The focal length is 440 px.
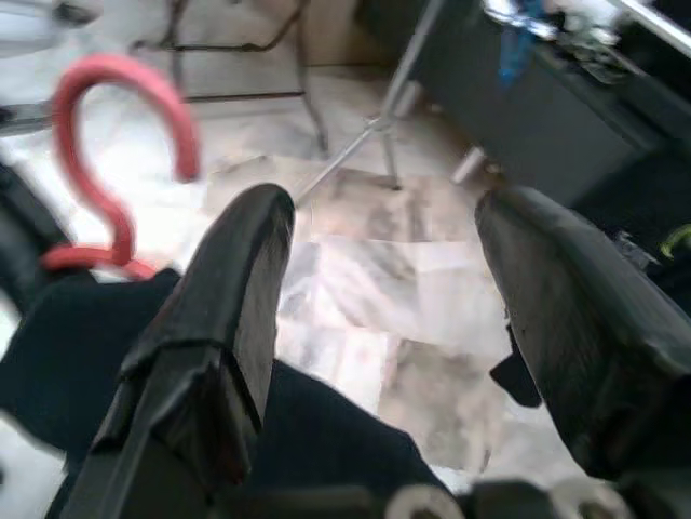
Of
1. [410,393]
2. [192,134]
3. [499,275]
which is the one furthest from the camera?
[410,393]

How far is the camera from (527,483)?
0.199 ft

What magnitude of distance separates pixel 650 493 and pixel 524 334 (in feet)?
0.092

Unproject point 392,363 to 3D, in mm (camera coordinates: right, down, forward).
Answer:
(118, 281, 1106)

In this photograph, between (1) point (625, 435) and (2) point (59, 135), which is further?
(2) point (59, 135)

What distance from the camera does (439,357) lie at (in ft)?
3.835

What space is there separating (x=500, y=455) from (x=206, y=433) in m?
1.160

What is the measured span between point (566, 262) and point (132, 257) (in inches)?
7.90

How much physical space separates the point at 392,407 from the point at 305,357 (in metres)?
0.237

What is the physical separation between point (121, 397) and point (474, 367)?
1225mm

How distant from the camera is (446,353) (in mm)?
1186

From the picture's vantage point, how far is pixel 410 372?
1109mm

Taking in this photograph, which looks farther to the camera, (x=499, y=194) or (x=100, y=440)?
(x=499, y=194)

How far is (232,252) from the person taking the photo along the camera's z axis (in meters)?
0.068

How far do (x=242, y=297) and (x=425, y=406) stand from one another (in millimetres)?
1087

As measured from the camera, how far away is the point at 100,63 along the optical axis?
15.6 cm

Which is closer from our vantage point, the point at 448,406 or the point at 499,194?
the point at 499,194

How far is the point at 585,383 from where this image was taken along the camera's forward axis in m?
0.064

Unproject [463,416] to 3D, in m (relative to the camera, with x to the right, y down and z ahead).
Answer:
(0.292, 0.407, 1.082)

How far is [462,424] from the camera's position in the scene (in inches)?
42.06

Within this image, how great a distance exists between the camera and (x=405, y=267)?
1.330 metres

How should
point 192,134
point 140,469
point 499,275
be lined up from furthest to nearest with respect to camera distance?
point 192,134 > point 499,275 > point 140,469

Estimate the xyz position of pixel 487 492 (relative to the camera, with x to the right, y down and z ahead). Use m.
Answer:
(0.020, 0.033, 0.060)
